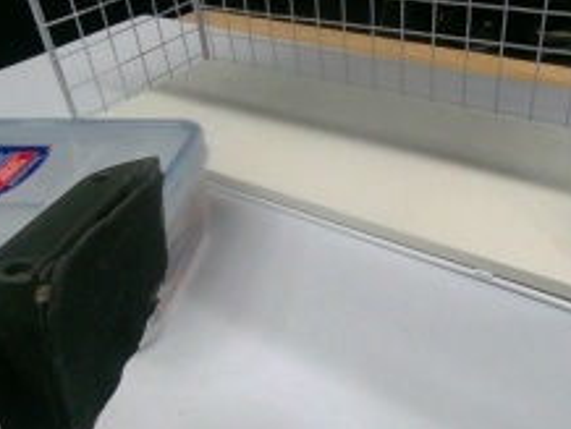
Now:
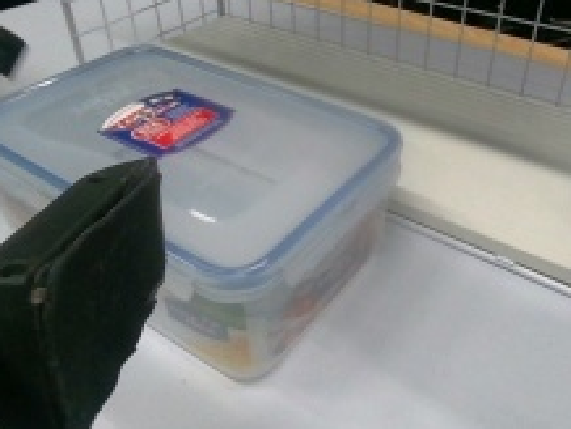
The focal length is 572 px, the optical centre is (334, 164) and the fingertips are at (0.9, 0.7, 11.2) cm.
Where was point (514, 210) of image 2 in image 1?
[490, 224]
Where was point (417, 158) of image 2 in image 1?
[397, 181]
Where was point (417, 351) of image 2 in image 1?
[398, 365]
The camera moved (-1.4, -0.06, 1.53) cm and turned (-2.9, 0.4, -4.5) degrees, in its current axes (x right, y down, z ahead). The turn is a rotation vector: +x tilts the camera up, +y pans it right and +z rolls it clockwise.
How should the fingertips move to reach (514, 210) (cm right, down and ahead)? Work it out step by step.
Match in image 1: (490, 224)
Lens distortion: small
Without the rotation = (490, 224) rotated by (2.9, -0.4, 4.5) degrees = (481, 207)
Parallax in x = 481 - 514 = -33 px
Pixels from centre = 481 - 334 = 147 px
Depth = (focal length × move right - pixels from centre × move ahead) / parallax = (572 × (-1.4) - 147 × 1.53) / (-33) = (-800.8 - 224.91) / (-33) = -1025.71 / (-33) = 31.1 cm
Right of the camera = (x - centre x) × depth / focal length = (514 - 334) × 31.1 / 572 = 9.8 cm
Down from the camera = (y - centre y) × depth / focal length = (210 - 164) × 31.1 / 572 = 2.5 cm
Offset = (right, down, depth) - fingertips = (9.8, 2.5, 31.1) - (0.9, 0.7, 11.2) = (8.9, 1.8, 19.9) cm
Between the fingers? no
